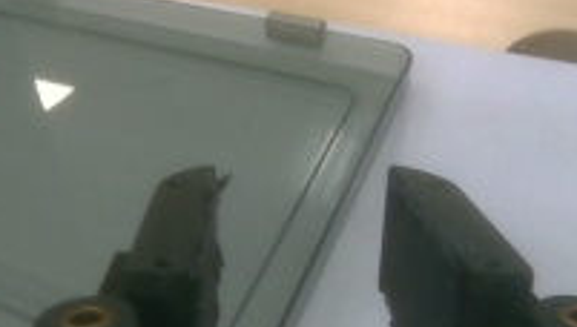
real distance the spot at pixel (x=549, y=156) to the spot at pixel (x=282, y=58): 8.9 cm
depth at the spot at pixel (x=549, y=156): 18.3 cm
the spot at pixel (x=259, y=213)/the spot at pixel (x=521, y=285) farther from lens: the spot at pixel (x=259, y=213)
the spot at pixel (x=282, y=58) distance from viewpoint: 21.5 cm
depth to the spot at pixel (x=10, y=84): 22.1 cm
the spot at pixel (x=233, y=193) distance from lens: 18.5 cm
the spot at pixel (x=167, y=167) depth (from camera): 19.3 cm
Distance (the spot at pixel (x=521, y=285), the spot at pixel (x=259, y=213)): 11.4 cm
